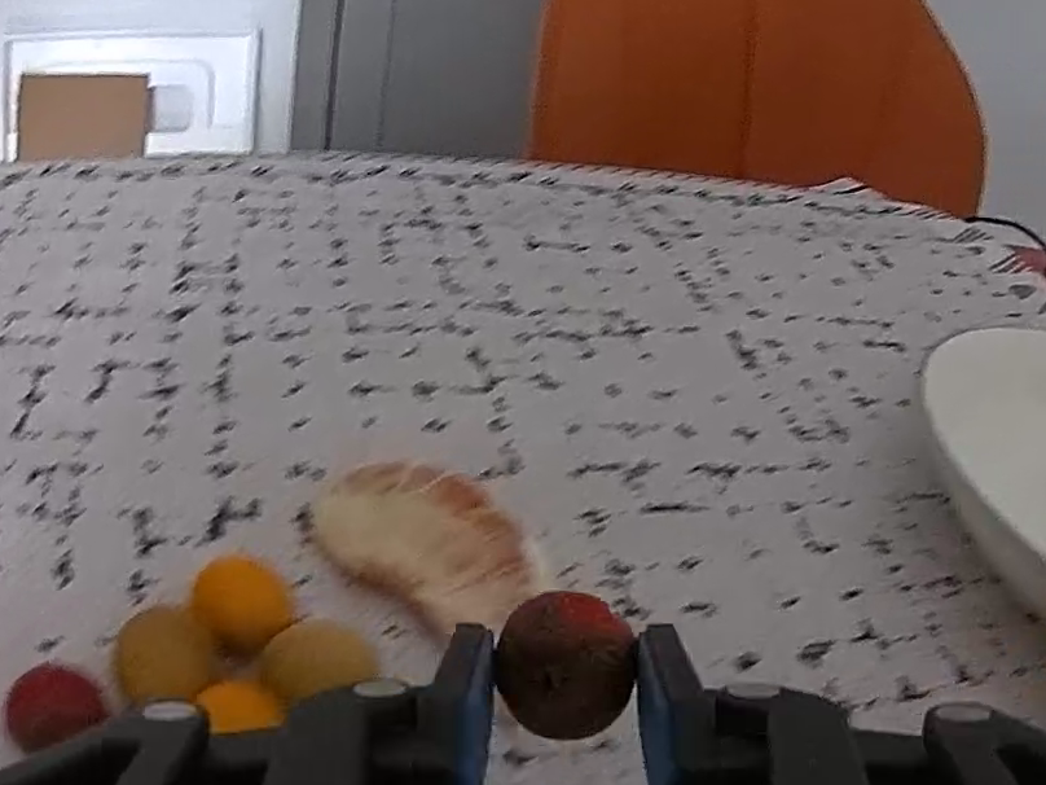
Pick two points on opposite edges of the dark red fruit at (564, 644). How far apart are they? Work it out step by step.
Real span ~ 2.4 cm
Endpoints: (564, 591), (564, 741)
Span in the image = 741 - 591 = 150 px
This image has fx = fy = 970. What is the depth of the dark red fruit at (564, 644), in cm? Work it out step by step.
Depth = focal length * real span / span in the image = 970 * 2.4 / 150 = 15.5 cm
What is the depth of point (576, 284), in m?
0.419
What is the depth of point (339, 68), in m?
1.612
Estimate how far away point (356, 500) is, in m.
0.261
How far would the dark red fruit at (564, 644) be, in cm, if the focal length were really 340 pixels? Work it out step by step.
Depth = focal length * real span / span in the image = 340 * 2.4 / 150 = 5.4 cm
